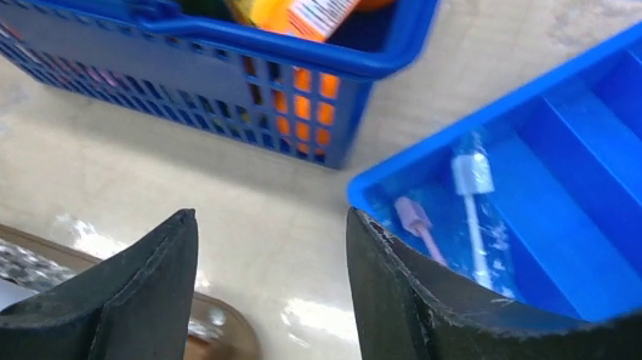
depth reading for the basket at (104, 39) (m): 0.312
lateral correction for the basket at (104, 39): left
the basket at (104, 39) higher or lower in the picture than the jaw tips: higher
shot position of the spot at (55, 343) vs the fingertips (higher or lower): lower
